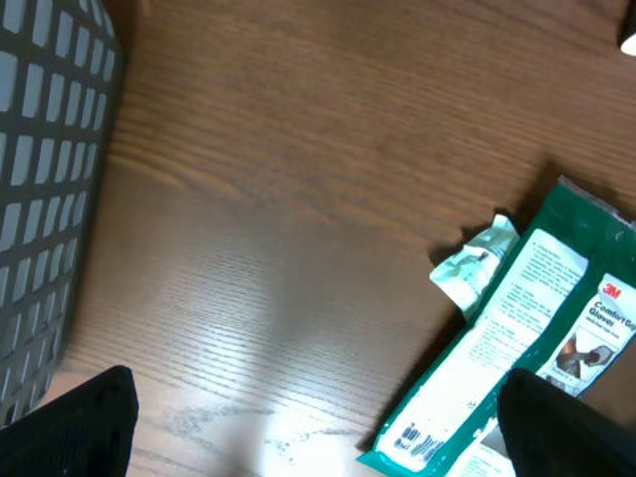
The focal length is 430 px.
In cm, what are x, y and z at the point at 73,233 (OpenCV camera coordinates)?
(-18.5, -0.4, 32.1)

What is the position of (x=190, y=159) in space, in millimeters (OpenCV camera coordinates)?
(-109, -67, 363)

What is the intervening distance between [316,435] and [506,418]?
0.346 metres

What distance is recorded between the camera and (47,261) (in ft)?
0.947

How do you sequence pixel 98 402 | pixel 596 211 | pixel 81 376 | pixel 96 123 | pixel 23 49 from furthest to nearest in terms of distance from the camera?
pixel 81 376
pixel 596 211
pixel 96 123
pixel 23 49
pixel 98 402

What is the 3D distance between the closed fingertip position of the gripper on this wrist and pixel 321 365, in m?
0.310

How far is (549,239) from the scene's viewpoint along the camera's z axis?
0.337 m

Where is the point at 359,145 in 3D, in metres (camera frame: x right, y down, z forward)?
(0.035, -0.079, 0.366)

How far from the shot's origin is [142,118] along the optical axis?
357mm

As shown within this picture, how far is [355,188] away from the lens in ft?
1.217

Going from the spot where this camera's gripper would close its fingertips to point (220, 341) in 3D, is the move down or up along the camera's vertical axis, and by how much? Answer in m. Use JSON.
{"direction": "down", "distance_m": 0.059}

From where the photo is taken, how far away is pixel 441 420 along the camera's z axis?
1.238 ft

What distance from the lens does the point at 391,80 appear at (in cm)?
35.8

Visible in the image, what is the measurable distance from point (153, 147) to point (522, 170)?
1.041 ft

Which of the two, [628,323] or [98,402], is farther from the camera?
[628,323]

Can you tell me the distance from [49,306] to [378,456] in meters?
0.306

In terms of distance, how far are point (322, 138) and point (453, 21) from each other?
0.143 meters

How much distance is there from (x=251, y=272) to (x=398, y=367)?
161mm

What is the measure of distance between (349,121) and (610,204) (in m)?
0.242

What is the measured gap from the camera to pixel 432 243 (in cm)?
38.0

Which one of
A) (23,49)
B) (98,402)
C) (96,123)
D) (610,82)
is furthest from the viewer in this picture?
(610,82)

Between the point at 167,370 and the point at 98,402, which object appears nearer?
the point at 98,402

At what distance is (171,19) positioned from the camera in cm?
34.7

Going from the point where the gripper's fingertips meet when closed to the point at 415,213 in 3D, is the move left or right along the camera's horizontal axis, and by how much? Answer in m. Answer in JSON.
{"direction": "right", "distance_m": 0.087}

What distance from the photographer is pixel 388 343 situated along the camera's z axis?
1.289 ft

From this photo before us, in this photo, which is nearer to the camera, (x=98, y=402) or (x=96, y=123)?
(x=98, y=402)

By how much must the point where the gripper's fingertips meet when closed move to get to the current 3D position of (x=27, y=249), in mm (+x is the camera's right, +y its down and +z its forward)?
(-174, -27, 160)
